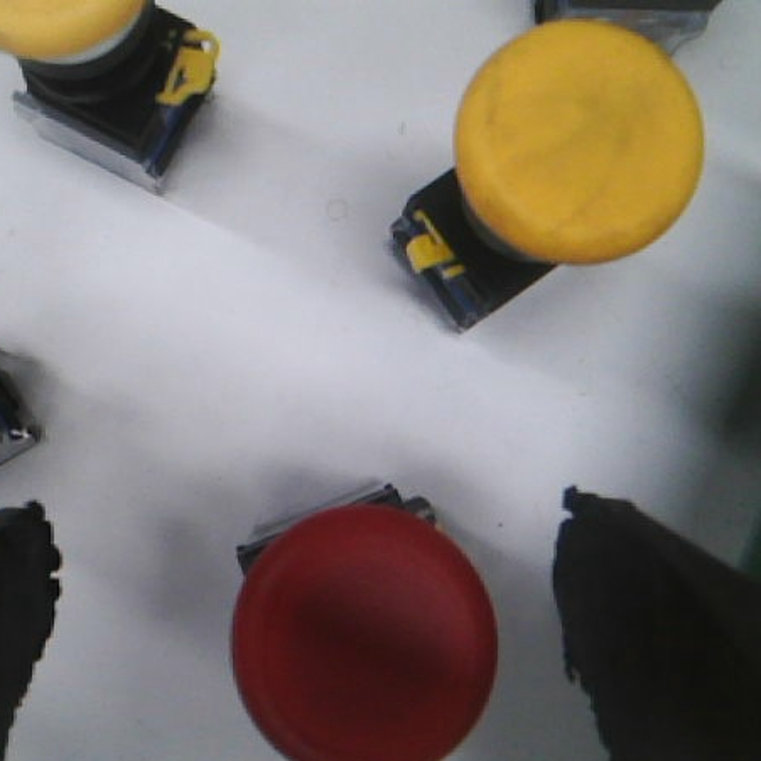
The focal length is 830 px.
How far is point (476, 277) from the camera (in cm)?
16.6
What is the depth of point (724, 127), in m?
0.205
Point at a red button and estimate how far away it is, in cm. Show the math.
Pixel: (363, 645)
Edges: (233, 644), (495, 644)
Apparent size = 495 - 233 = 262 px
Actual size ≈ 3.8 cm
Distance = focal length · actual size / apparent size = 830 · 3.8 / 262 = 12.0 cm
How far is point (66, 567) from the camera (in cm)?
19.2
